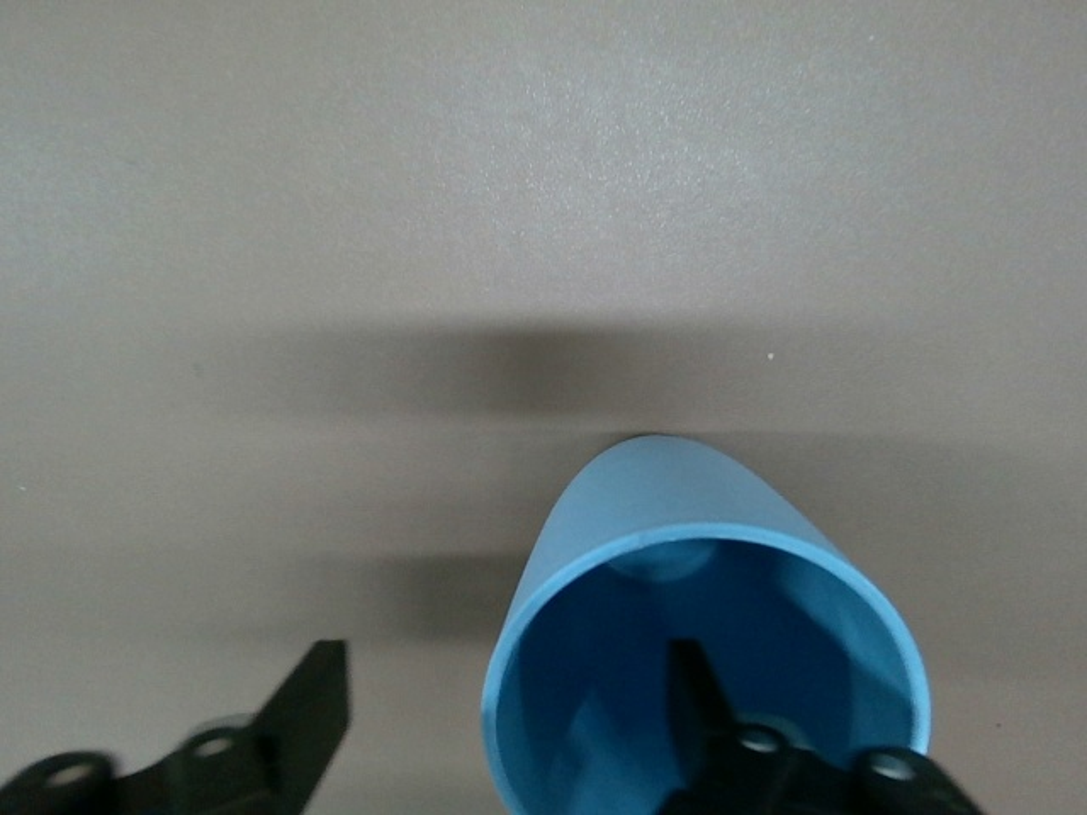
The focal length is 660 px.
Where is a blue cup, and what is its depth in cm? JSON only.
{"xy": [836, 666], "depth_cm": 14.7}
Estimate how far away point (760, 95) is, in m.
0.18
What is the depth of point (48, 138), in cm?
19.9
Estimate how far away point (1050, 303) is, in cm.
19.1
